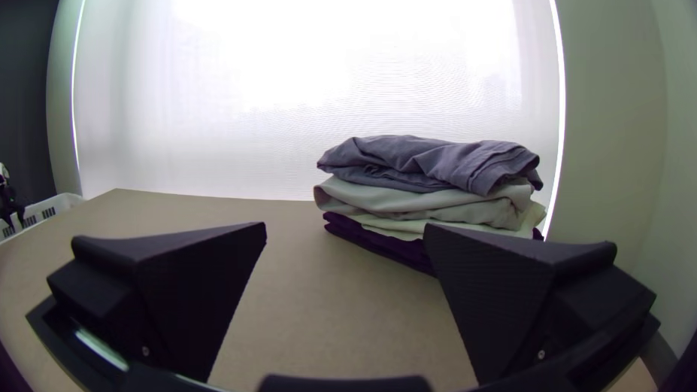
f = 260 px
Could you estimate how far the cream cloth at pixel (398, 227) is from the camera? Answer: 31.7cm from the camera.
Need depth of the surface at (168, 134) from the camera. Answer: The depth is 64.1cm.
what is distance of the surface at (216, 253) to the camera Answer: Depth: 7.0cm.
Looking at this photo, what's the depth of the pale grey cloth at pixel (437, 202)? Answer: 27.8cm, roughly.
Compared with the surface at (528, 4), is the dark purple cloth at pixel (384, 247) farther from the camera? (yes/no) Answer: no
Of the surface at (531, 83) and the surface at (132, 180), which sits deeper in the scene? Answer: It's the surface at (132, 180).
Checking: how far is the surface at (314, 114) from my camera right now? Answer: Approximately 59.5cm.
